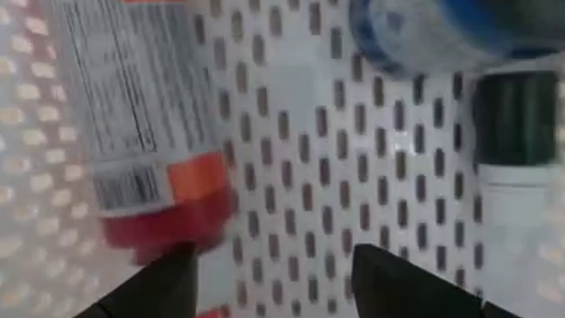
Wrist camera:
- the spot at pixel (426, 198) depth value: 13.9 centimetres
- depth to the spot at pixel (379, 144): 13.8 centimetres
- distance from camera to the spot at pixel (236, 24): 13.0 centimetres
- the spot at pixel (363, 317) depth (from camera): 10.0 centimetres
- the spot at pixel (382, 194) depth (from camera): 13.9 centimetres
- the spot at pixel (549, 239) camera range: 14.4 centimetres
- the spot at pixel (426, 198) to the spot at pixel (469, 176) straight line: 1.4 centimetres
